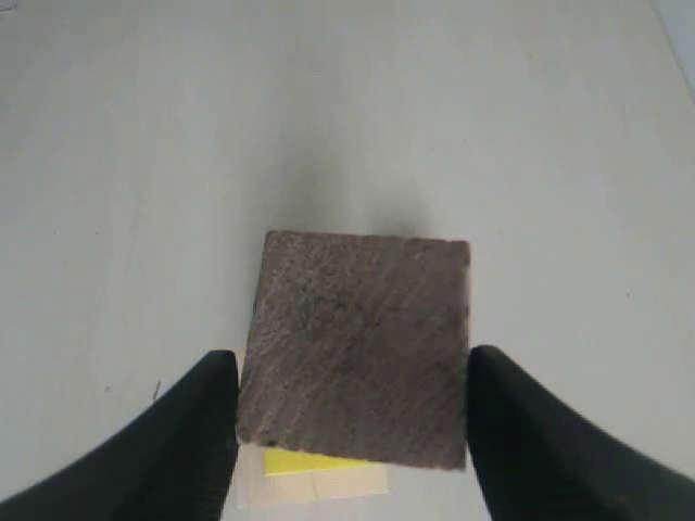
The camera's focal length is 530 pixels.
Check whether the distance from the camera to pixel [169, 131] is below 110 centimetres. Yep.
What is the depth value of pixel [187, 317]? 40 centimetres.
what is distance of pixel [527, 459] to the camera 8 centimetres.
